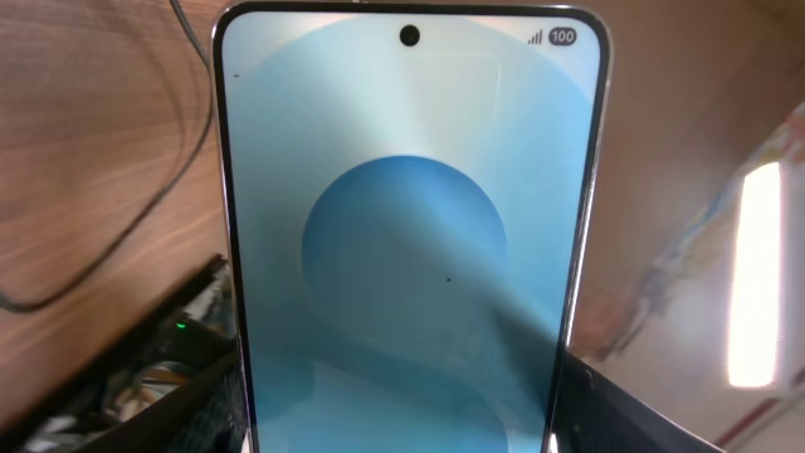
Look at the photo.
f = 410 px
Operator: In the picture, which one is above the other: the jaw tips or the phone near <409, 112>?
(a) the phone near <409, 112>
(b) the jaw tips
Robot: (a) the phone near <409, 112>
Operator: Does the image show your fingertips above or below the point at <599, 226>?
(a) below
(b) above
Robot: (a) below
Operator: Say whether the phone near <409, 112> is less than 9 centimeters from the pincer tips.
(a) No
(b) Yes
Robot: (b) Yes
